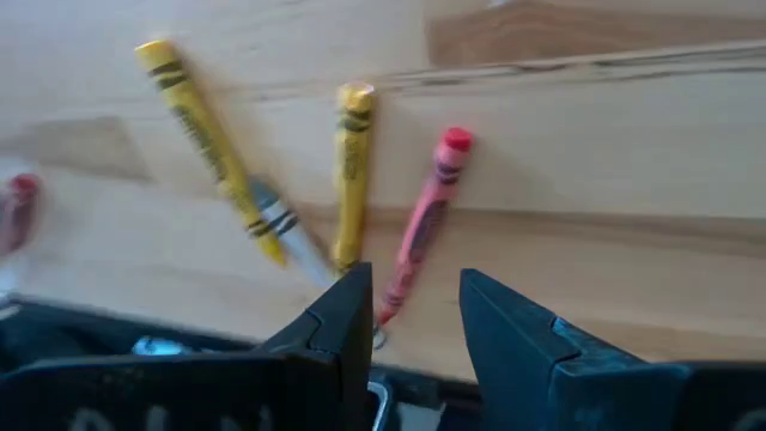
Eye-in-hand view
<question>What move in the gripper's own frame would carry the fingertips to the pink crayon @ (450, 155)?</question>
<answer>Right 0.7 cm, then up 3.3 cm, then forward 1.5 cm.</answer>
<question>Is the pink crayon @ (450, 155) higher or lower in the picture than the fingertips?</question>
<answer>Higher.</answer>
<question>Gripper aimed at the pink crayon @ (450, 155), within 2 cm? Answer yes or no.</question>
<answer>No.</answer>
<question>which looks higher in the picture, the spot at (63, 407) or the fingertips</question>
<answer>The fingertips.</answer>
